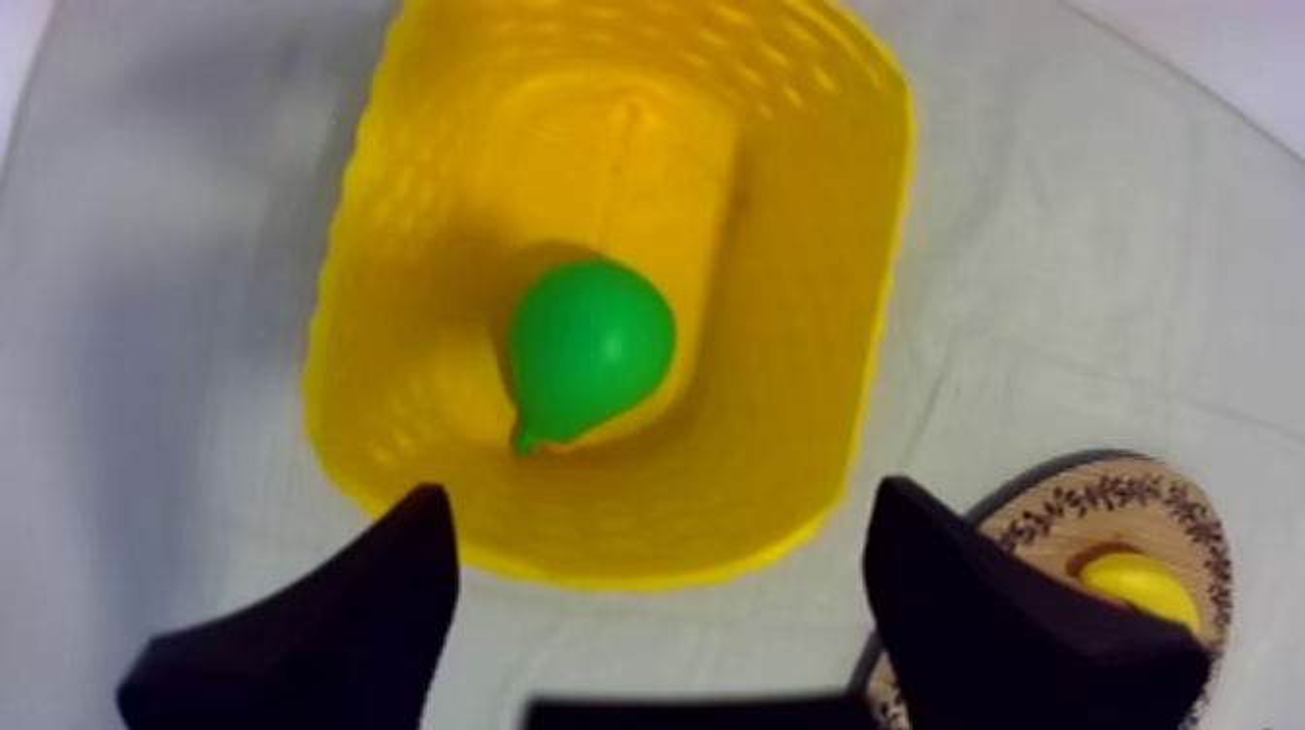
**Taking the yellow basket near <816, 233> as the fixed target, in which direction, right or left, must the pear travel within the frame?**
Right.

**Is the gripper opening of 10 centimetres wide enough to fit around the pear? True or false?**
True.

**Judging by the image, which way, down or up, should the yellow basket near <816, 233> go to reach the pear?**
Down.

